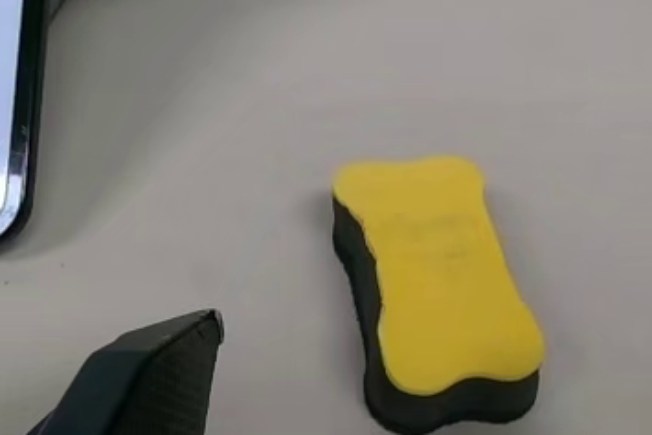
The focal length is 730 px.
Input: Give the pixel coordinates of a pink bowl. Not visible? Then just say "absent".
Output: absent
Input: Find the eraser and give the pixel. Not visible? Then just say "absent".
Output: (436, 292)
